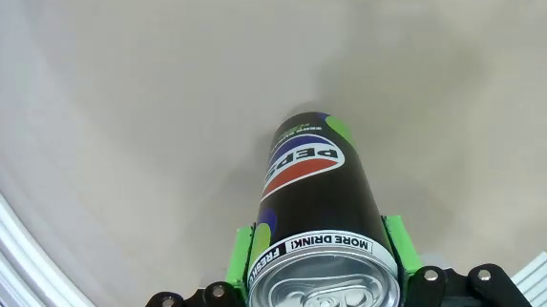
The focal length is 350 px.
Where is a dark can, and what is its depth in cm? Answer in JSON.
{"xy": [323, 286], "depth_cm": 10.7}
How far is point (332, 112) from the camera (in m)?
0.24
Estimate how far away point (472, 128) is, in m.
0.24
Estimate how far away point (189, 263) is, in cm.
28.8
